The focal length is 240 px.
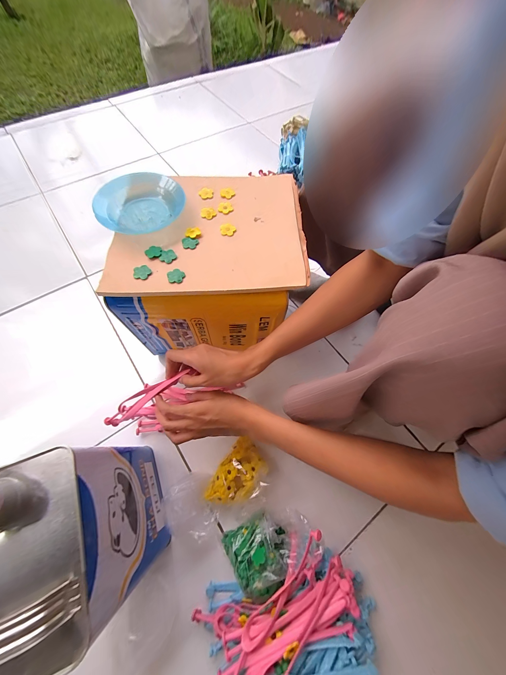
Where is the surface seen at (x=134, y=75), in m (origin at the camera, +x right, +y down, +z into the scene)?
(-0.818, -1.819, 1.654)

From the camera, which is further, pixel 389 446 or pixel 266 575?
pixel 266 575

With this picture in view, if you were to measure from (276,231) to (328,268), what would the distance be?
0.179 m

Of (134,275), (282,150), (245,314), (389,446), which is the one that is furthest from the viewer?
(282,150)

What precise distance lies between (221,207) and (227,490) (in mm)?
457

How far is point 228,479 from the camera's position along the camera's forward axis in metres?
0.394

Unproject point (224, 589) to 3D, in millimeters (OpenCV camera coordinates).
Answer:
(-45, 400, 379)

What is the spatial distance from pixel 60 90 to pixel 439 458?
2.458m

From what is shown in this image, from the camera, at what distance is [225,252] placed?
1.146 feet

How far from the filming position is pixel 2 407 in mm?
587

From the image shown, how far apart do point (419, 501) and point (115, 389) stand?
0.793 metres

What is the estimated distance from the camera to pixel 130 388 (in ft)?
2.541

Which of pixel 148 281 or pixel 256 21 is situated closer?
pixel 148 281

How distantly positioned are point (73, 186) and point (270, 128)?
2.444ft

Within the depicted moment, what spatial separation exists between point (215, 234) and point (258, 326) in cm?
15.6

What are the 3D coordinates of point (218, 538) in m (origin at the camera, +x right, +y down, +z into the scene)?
(-0.058, 0.337, 0.399)

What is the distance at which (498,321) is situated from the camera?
0.428ft

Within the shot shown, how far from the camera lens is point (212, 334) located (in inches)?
16.74

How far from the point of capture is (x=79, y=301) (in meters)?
0.619

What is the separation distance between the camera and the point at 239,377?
315 millimetres

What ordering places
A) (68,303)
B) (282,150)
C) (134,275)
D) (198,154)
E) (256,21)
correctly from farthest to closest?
(256,21), (198,154), (282,150), (68,303), (134,275)

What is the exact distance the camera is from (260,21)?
1.433m

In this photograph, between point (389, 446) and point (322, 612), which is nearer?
point (389, 446)
